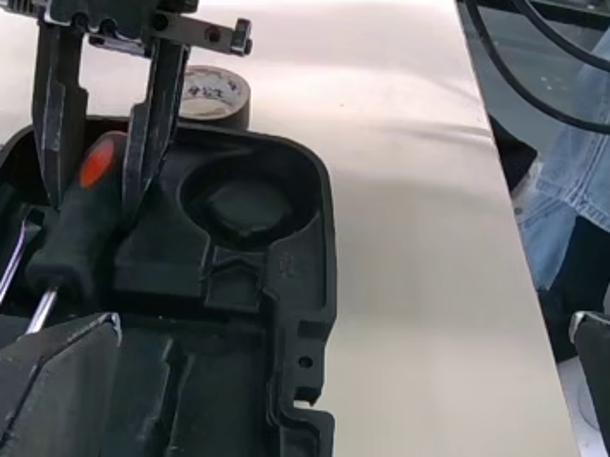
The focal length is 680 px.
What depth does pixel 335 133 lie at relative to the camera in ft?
1.164

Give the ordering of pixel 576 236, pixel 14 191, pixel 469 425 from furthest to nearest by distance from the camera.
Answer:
pixel 576 236
pixel 14 191
pixel 469 425

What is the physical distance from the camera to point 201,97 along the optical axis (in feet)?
1.153

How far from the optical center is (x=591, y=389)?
0.321ft

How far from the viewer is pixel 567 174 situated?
2.814 feet

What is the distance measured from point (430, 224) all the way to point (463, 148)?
0.065 meters

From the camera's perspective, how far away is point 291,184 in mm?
293

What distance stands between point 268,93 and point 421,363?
187 mm

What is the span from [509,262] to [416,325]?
0.060 m

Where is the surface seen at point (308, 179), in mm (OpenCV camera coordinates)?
(2, -20, 289)

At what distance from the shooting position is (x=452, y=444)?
22.6 cm

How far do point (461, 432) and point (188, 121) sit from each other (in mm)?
194

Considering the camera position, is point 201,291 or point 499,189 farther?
point 499,189

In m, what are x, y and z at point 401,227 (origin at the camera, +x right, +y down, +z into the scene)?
(0.043, 0.000, 0.306)

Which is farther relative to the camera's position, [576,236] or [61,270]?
[576,236]

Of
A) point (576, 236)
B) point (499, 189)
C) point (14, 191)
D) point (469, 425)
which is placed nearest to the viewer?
point (469, 425)

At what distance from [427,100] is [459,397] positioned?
0.196 metres

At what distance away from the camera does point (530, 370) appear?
253 mm

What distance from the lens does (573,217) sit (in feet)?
2.805

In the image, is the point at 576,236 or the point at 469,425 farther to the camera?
the point at 576,236

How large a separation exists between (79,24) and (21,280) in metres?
0.091

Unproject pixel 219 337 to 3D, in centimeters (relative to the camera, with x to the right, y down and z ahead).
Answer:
(-3.0, 3.9, 23.9)

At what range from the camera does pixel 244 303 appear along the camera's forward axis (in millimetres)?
246
